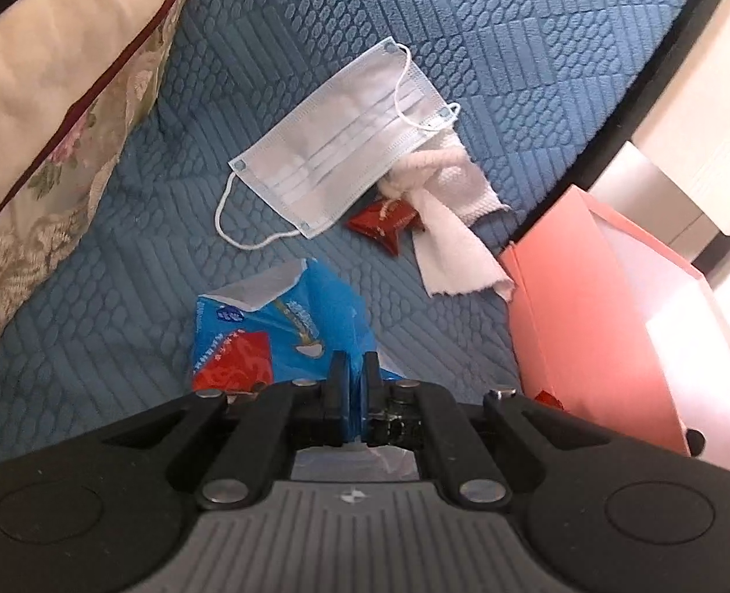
The distance from the camera to the spot at (x=294, y=214) is 34.5 cm.
Relative to the camera, the spot at (x=643, y=140) sits at a depth of 31.6 cm.
The direct distance between the spot at (x=294, y=214) and the spot at (x=669, y=111) works out to 34.3 cm.
Taking depth into account, the spot at (x=643, y=140) and the spot at (x=467, y=343) are 24.1 cm apart.
The image puts the spot at (x=512, y=54) at a depth of 27.0 cm.
The camera sees the spot at (x=504, y=18) at a depth of 25.4 cm.
The camera sees the spot at (x=112, y=399) at a depth of 22.0 cm.
The distance separating the spot at (x=504, y=18) and the spot at (x=512, y=54) is roughly 2.8 cm.
